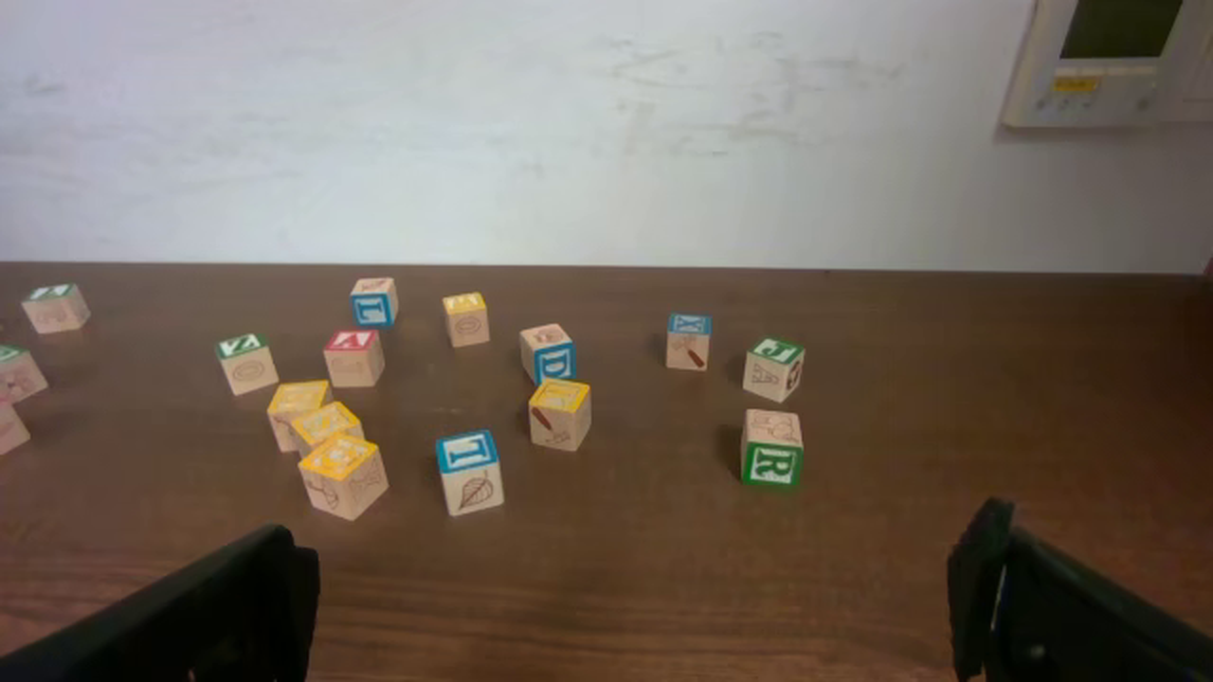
What would you say the width of the block at (343, 472) is? Say it as you would aloud.
four centimetres

distance camera the block at (343, 472)
Say it as you would aloud.
thirty-two centimetres

Compute the depth of the yellow-faced cube at (306, 396) in camera coordinates. Say it as you would aloud.
thirty-seven centimetres

